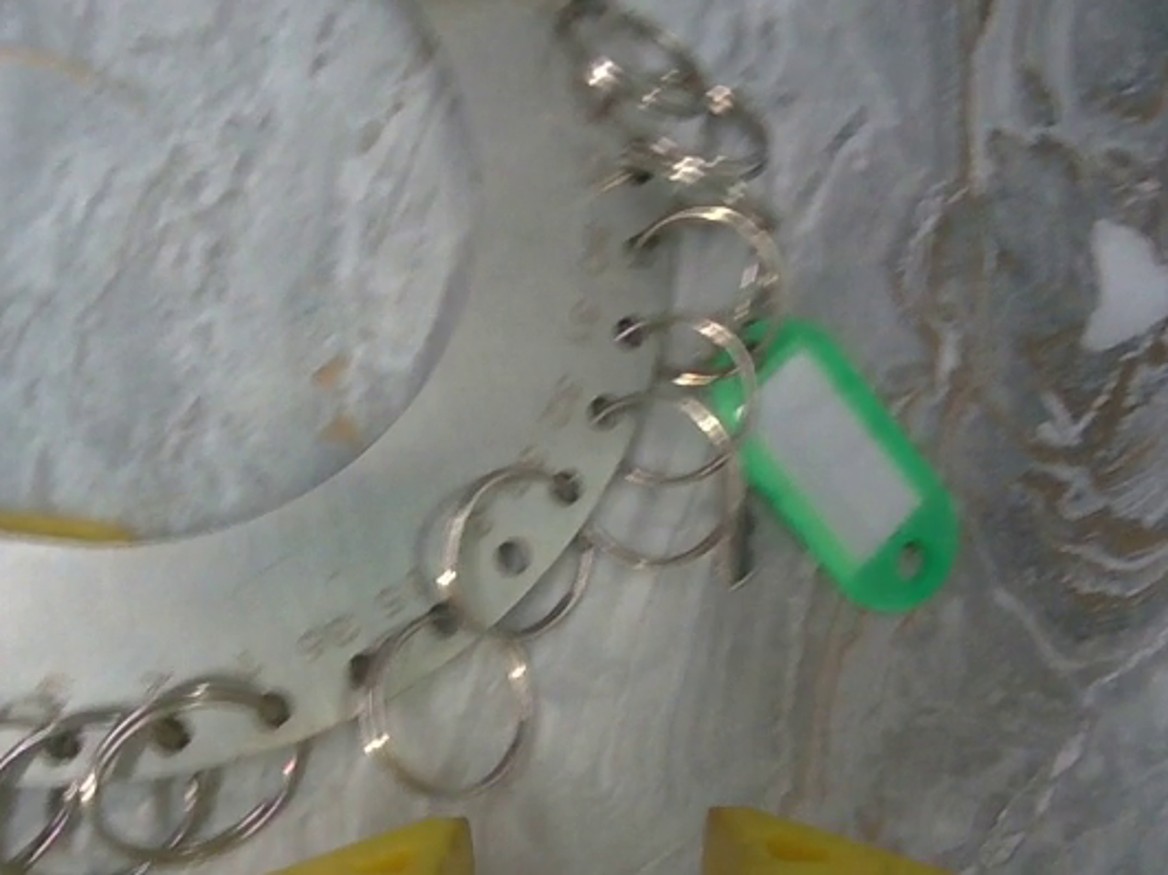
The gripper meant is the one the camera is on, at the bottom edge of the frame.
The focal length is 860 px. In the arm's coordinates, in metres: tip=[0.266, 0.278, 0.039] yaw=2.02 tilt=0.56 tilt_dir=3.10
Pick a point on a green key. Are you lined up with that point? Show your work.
Green key: pixel (843, 489)
Spot straight below the gripper: (542, 801)
Offset right in the image ≈ 0.045 m
Offset up in the image ≈ 0.043 m
Image right, in the arm's axes = (cos(yaw), sin(yaw)) = (cos(2.02), sin(2.02)) = (-0.434, 0.901)
Image up, in the arm's axes = (-sin(yaw), cos(yaw)) = (-0.901, -0.434)
Move = offset right * image right + offset up * image up = 0.045 * (-0.434, 0.901) + 0.043 * (-0.901, -0.434) = (-0.058, 0.022) m
New position = tip + move = (0.266, 0.278) + (-0.058, 0.022) = (0.208, 0.300) m
Distance to move = sqrt((-0.058)^2 + 0.022^2) = 0.062 m
Lined up (within 0.02 m)? 0.062 >= 0.02, so no
